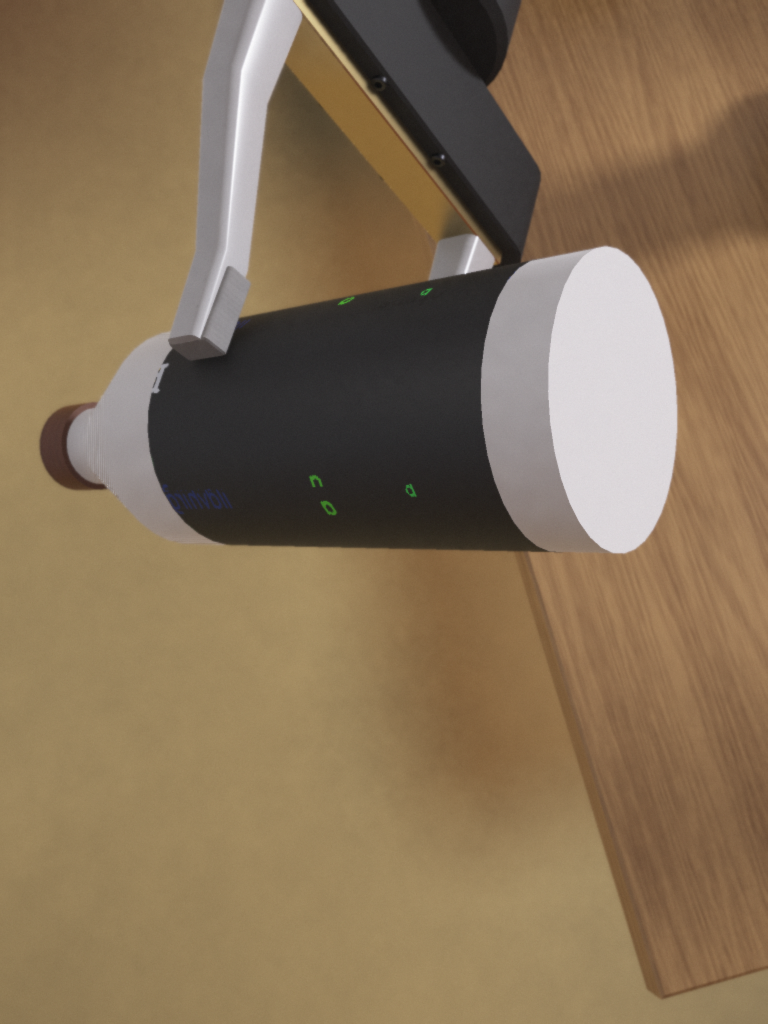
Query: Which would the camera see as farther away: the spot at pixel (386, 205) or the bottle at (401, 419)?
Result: spot at pixel (386, 205)
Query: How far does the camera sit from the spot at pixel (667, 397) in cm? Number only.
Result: 22.4
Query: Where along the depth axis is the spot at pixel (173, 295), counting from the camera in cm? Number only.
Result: 157.6
